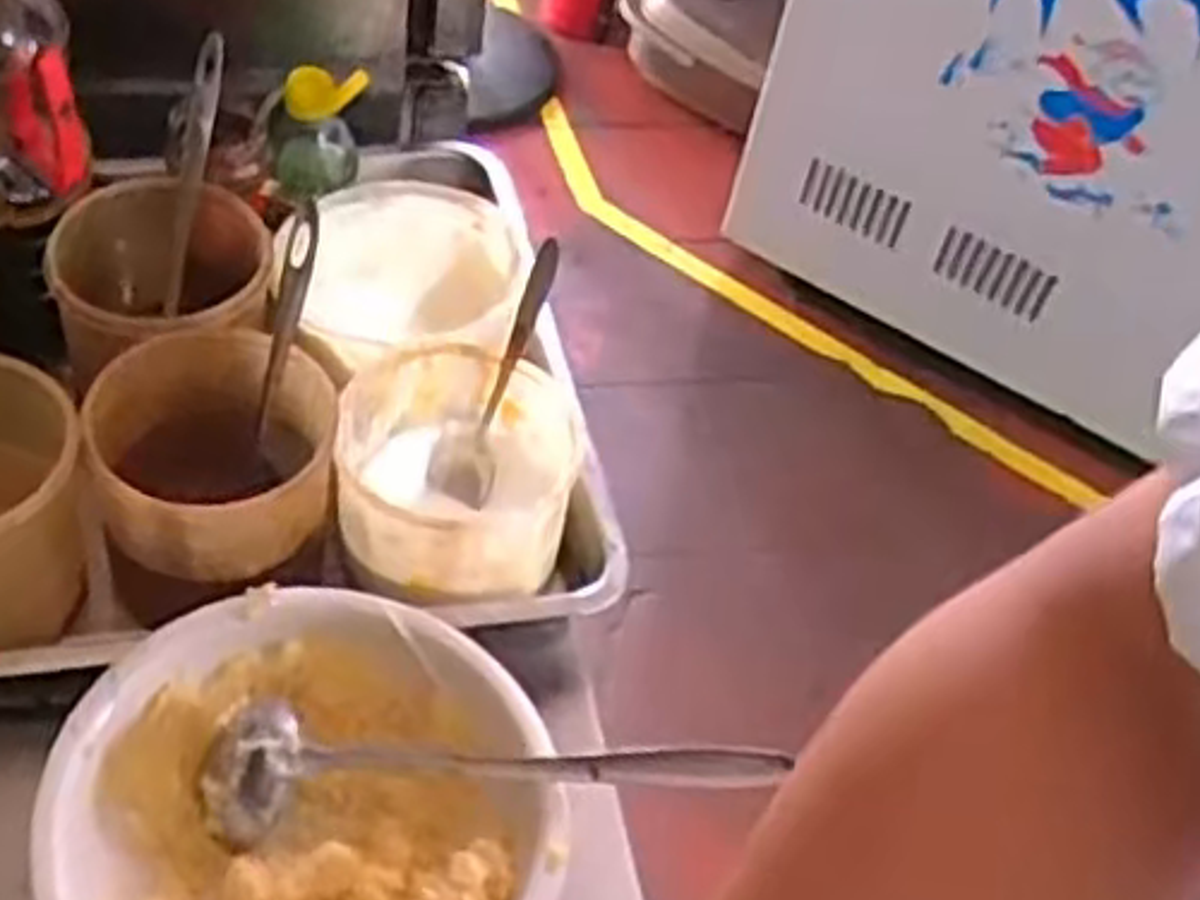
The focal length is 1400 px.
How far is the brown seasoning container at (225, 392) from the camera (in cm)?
74.6
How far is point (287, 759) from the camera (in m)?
0.605
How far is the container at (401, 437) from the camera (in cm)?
78.2
